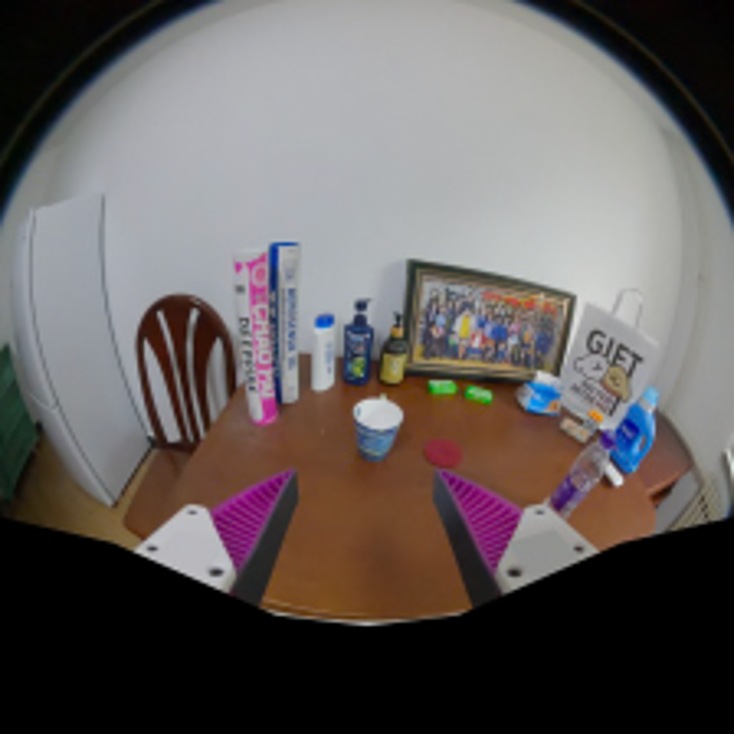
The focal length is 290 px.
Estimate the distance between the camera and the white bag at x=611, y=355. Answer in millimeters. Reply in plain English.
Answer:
It's about 619mm away.
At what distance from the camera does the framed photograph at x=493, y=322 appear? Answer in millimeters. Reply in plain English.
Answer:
About 831mm from the camera.
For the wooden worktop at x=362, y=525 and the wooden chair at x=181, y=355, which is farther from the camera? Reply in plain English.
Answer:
The wooden chair is more distant.
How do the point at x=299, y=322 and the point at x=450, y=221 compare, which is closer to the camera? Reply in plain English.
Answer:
The closer one is the point at x=450, y=221.
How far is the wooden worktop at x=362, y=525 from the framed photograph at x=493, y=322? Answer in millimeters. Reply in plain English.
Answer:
It's about 696mm.
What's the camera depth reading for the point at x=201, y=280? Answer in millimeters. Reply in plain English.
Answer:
The depth is 820mm.
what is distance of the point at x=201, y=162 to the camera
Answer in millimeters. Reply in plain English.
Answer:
Close to 621mm.
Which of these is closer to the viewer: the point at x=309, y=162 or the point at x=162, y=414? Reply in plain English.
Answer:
Closer: the point at x=309, y=162
